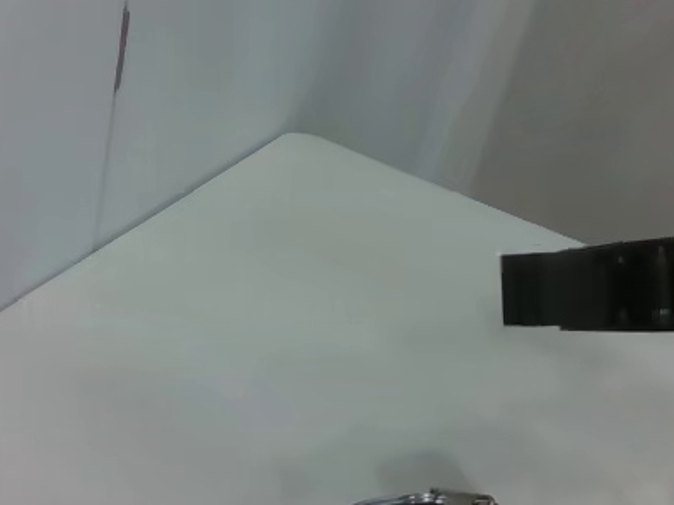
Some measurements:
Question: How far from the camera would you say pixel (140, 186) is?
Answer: Depth: 0.621 m.

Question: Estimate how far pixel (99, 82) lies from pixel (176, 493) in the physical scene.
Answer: Best guess: 0.212 m.

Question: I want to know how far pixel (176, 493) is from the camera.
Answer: Estimated at 0.463 m.

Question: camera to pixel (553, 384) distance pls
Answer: Estimated at 0.609 m.

